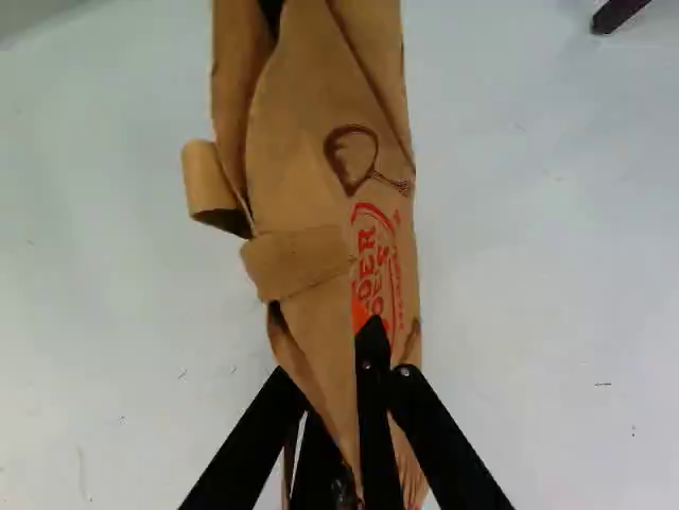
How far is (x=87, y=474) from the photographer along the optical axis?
347 mm

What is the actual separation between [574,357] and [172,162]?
69.7cm

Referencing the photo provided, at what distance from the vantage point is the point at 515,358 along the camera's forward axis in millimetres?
398

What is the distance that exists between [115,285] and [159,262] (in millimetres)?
70

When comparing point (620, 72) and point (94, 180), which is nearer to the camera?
point (94, 180)

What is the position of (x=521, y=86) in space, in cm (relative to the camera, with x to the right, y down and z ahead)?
(28.5, -29.7, 41.4)

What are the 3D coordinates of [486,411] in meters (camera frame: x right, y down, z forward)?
(0.213, 0.227, 0.392)

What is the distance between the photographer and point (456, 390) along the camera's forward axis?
0.390 metres

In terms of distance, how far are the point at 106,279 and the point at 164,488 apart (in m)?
0.312

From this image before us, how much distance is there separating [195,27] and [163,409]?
577 mm

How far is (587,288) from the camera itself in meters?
0.411

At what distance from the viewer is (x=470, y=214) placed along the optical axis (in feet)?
1.314

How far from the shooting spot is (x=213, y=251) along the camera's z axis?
0.371m

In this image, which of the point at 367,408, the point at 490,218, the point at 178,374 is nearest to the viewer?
the point at 367,408

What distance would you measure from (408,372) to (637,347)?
1.798ft

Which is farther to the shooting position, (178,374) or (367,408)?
(178,374)

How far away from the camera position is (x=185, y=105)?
37.6 cm

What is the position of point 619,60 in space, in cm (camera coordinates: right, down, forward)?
(48.8, -37.3, 43.1)

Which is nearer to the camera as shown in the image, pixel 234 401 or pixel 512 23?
pixel 234 401

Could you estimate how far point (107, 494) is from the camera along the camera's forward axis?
1.142 ft

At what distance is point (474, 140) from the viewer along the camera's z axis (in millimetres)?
405

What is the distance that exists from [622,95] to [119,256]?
87.1 centimetres

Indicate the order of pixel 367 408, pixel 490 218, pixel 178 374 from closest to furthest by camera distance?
pixel 367 408
pixel 178 374
pixel 490 218
